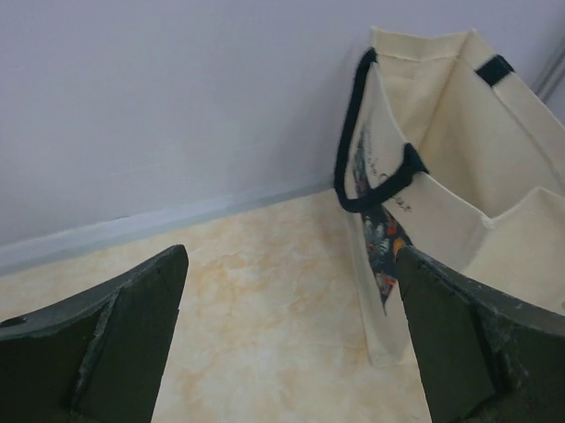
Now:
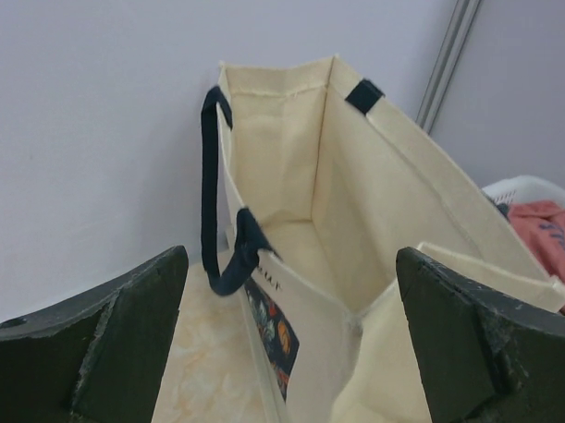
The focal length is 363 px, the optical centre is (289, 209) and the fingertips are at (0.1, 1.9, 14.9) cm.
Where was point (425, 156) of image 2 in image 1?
[544, 128]
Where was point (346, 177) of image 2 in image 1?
[460, 139]
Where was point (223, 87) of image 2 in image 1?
[376, 48]
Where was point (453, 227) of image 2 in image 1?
[560, 186]
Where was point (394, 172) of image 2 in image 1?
[510, 138]
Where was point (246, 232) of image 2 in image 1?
[410, 159]
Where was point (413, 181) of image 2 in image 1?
[528, 148]
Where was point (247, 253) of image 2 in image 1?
[408, 174]
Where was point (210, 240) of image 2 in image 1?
[341, 172]
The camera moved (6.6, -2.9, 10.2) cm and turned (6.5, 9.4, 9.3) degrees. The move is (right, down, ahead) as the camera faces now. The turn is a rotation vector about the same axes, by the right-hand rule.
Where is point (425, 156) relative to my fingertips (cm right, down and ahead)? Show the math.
Match in image 1: (544, 128)
Lens distortion: small, but the point shifts too little to triangulate reliably
Estimated depth ≈ 29.2 cm
Right of the camera = (x - centre x) · depth / focal length = (425 - 289) · 29.2 / 363 = 10.9 cm
Down from the camera = (y - centre y) · depth / focal length = (156 - 209) · 29.2 / 363 = -4.3 cm
Offset = (right, down, depth) - fingertips = (10.9, -4.3, 29.2) - (0.1, 1.9, 14.9) = (10.8, -6.2, 14.3) cm
Is that point where the fingertips would close? no
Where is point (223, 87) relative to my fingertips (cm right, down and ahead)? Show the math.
Match in image 1: (376, 48)
Lens distortion: small
Without the rotation = (376, 48) rotated by (-6.5, -9.4, -9.3) degrees = (291, 91)
Disparity in x = 291 - 223 = 68 px
Pixels from centre = 291 - 289 = 2 px
Depth = (focal length · move right - pixels from centre · move ahead) / disparity = (363 · 6.6 - 2 · 10.2) / 68 = (2395.8 - 20.4) / 68 = 2375.4 / 68 = 34.9 cm
Right of the camera = (x - centre x) · depth / focal length = (223 - 289) · 34.9 / 363 = -6.3 cm
Down from the camera = (y - centre y) · depth / focal length = (87 - 209) · 34.9 / 363 = -11.7 cm
Offset = (right, down, depth) - fingertips = (-6.3, -11.7, 34.9) - (0.1, 1.9, 14.9) = (-6.4, -13.6, 20.0) cm
Is that point where the fingertips would close? no
